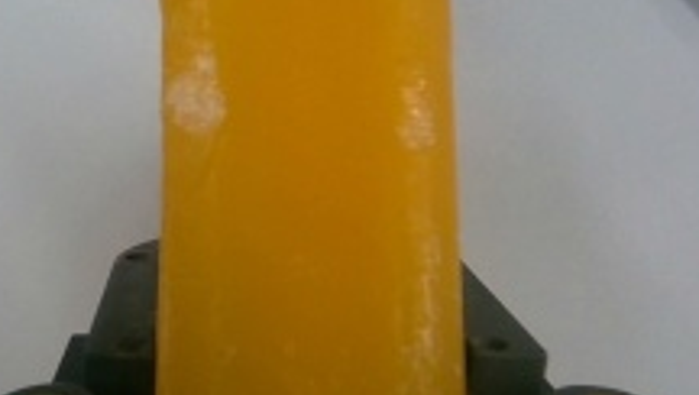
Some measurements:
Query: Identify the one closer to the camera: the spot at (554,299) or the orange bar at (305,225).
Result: Going with the orange bar at (305,225).
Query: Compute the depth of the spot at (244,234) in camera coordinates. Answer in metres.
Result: 0.071 m, roughly.
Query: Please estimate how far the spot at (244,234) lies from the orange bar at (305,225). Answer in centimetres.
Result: Around 0.6 cm, point to point.
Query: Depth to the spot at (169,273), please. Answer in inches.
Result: 2.9 in.
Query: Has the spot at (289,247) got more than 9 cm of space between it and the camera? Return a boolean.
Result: false
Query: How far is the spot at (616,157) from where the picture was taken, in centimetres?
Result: I'd estimate 19.1 cm.
